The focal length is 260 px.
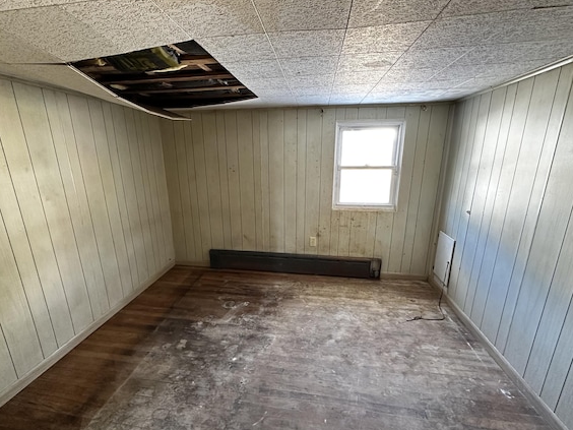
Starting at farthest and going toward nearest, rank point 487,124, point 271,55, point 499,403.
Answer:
point 487,124, point 499,403, point 271,55

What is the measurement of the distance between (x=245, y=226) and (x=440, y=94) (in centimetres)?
264

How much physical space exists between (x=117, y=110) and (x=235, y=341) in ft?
8.51

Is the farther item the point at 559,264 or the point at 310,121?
the point at 310,121

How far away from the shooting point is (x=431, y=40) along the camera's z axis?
51.2 inches

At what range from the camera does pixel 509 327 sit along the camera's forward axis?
6.73ft

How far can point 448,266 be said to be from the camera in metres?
2.99

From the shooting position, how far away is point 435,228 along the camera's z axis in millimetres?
3313

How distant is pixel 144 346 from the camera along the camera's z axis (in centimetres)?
228

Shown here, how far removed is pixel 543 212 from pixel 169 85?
294 cm

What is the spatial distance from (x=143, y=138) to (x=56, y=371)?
2414mm

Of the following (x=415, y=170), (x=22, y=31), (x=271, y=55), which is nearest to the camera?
(x=22, y=31)

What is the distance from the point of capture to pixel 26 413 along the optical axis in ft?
5.44

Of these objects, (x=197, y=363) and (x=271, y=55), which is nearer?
(x=271, y=55)

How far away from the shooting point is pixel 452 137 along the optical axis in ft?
9.86

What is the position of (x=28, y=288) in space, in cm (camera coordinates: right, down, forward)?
(-191, 54, 186)

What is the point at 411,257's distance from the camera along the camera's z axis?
3.46 metres

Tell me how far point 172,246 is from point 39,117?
2241 mm

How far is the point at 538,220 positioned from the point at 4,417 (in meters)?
3.73

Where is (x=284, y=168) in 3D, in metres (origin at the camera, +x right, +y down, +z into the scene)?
(-0.03, -0.60, 3.39)

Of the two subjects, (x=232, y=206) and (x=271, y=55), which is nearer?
(x=271, y=55)

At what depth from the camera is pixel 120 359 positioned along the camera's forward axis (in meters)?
2.13

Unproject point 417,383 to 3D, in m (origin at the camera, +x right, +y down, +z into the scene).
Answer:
(0.94, 1.22, 1.95)
